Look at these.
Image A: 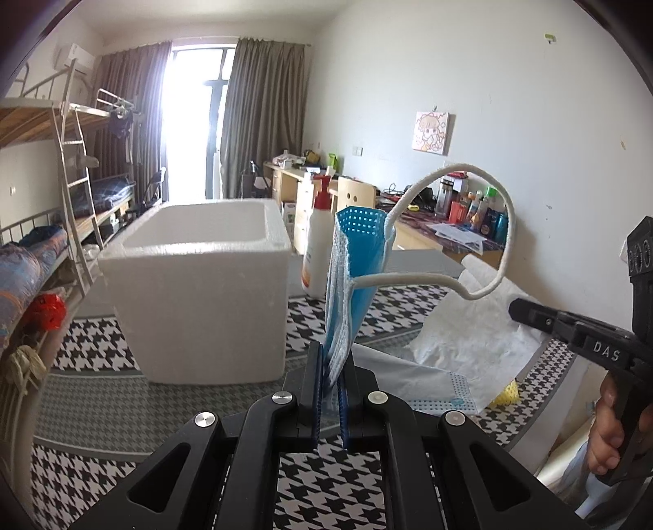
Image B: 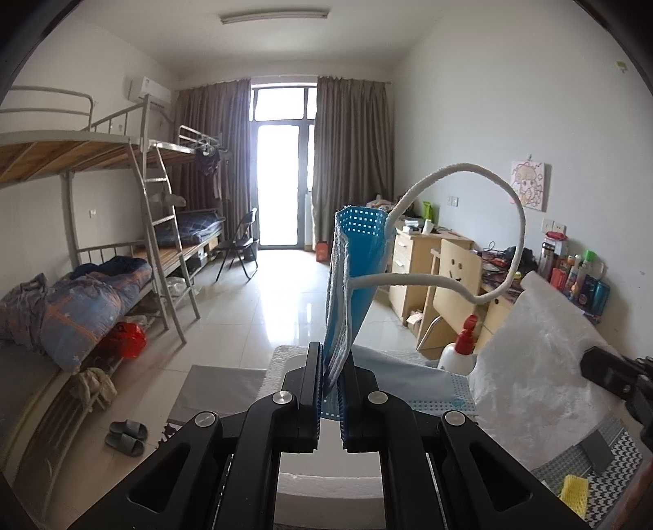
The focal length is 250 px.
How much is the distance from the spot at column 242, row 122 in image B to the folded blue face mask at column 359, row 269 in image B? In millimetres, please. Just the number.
3857
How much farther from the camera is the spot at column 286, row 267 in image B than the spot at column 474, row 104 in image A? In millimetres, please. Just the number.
2177
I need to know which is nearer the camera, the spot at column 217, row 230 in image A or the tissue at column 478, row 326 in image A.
tissue at column 478, row 326 in image A
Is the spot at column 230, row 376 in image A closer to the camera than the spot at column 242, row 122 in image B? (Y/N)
Y
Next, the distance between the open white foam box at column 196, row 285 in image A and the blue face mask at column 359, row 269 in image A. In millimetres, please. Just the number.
153
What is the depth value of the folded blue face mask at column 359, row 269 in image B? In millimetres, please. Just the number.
80
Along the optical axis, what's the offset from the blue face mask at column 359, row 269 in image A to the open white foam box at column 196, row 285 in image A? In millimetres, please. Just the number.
99
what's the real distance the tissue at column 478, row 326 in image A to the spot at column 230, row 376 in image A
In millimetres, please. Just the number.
252
